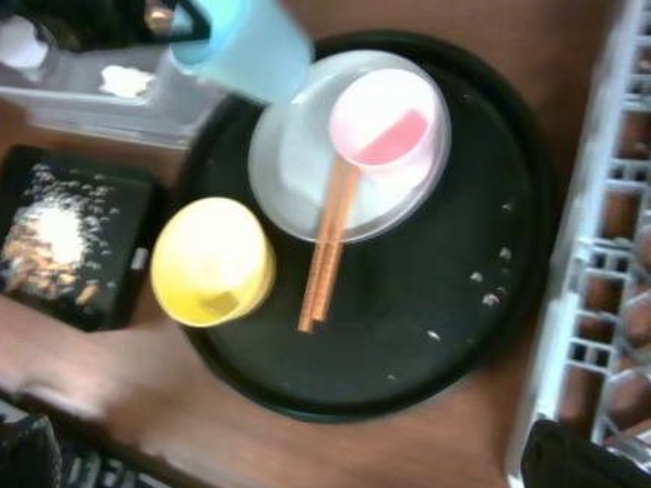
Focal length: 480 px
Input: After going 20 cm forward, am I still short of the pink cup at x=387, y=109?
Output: Yes.
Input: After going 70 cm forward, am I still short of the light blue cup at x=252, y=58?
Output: No.
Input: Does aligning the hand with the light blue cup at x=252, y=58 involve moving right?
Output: No.
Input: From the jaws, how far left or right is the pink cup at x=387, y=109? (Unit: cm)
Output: Right by 8.2 cm.
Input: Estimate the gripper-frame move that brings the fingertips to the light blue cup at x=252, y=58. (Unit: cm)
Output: Left by 2.3 cm, then up by 6.4 cm, then forward by 28.7 cm.
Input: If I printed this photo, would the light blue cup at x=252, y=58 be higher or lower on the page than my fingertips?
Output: Higher.
